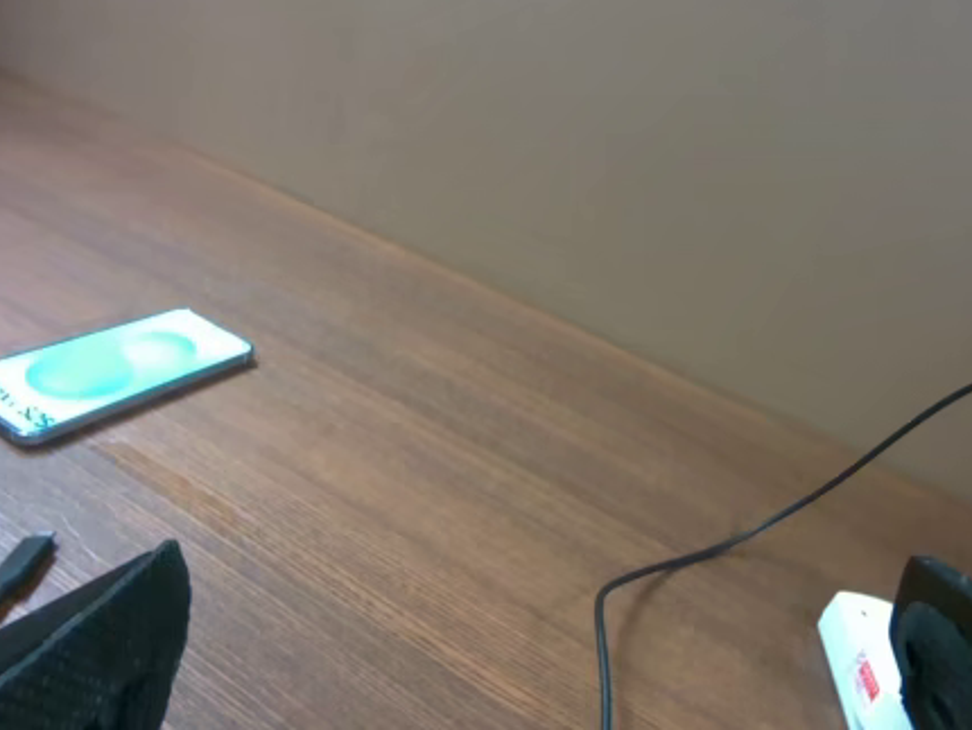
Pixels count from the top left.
Query: left or right to line up w/ the phone?
Result: Left, I think.
Query: Report the distance the phone lies ahead of the fingertips along the gripper's heading. In cm, please.
Result: Approx. 25.1 centimetres.
